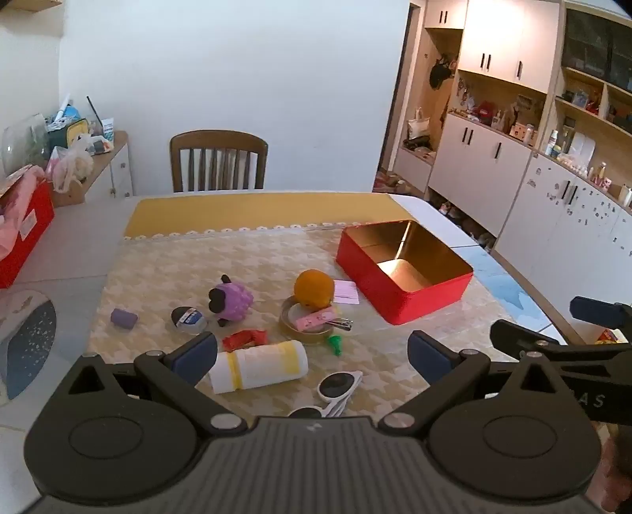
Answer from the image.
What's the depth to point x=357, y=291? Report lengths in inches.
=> Roughly 18.7 in.
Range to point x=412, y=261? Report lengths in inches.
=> Roughly 22.8 in.
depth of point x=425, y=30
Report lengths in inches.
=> Roughly 89.9 in.
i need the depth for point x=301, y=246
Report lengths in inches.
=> Roughly 21.9 in.
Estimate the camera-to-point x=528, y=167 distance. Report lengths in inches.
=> Roughly 65.9 in.
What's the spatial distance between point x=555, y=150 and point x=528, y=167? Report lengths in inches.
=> Roughly 11.3 in.
